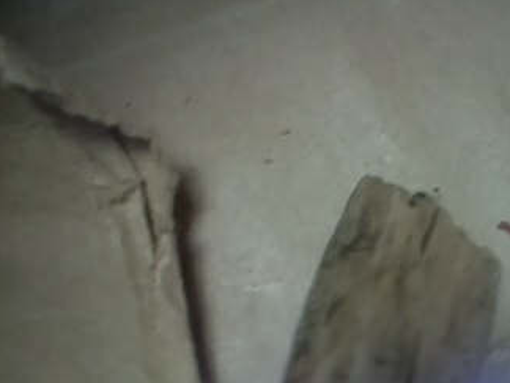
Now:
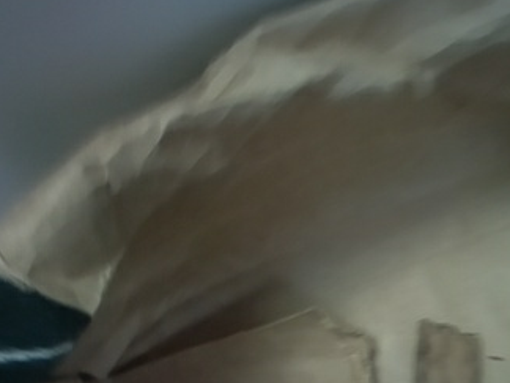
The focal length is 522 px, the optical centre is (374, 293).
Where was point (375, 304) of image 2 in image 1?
[204, 88]
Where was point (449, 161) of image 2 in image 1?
out of view
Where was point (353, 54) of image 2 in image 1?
out of view
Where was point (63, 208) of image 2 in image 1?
out of view
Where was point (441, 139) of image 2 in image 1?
out of view
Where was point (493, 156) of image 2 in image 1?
out of view
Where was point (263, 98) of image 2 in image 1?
out of view
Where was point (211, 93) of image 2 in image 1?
out of view
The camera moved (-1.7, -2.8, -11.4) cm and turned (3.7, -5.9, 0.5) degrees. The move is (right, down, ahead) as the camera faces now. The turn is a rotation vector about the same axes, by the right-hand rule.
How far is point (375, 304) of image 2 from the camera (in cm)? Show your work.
Same point in image 1: (204, 88)
Lens distortion: small
Without the rotation = (204, 88) rotated by (-3.7, 5.9, -0.5) degrees = (263, 132)
Disparity in y = 132 - 304 = -172 px
Pixels from centre = 132 - 293 = -161 px
Depth = (focal length × move down - pixels from centre × move ahead) / disparity = (522 × (-2.8) - (-161) × (-11.4)) / (-172) = (-1461.6 - 1835.4) / (-172) = -3297 / (-172) = 19.2 cm
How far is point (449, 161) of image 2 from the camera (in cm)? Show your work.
Same point in image 1: out of view, so can't triangulate
Depth ≈ 18.2 cm
